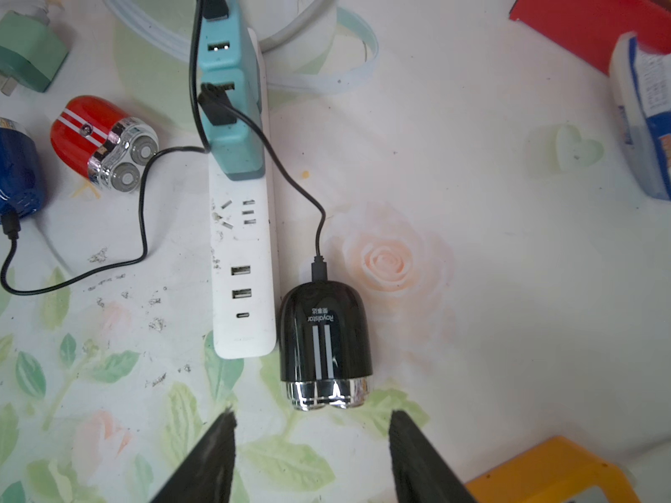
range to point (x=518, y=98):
23.2 centimetres
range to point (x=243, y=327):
17.1 centimetres
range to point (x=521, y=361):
19.4 centimetres
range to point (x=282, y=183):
21.7 centimetres
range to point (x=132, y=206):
21.3 centimetres
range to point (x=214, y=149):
15.1 centimetres
